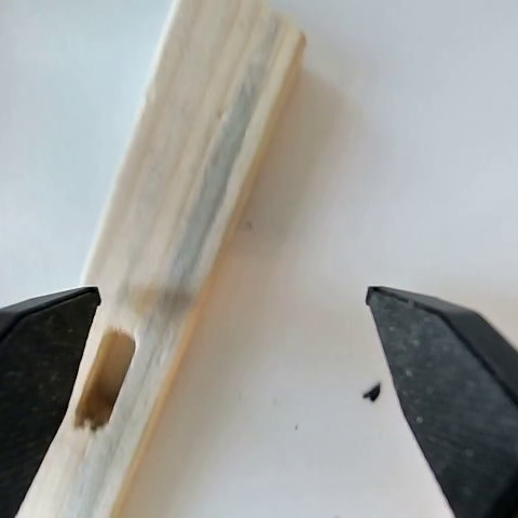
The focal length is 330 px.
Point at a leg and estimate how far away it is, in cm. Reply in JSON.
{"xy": [187, 236], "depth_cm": 10.0}
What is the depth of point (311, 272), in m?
0.112
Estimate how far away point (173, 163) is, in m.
0.098
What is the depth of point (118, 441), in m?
0.105
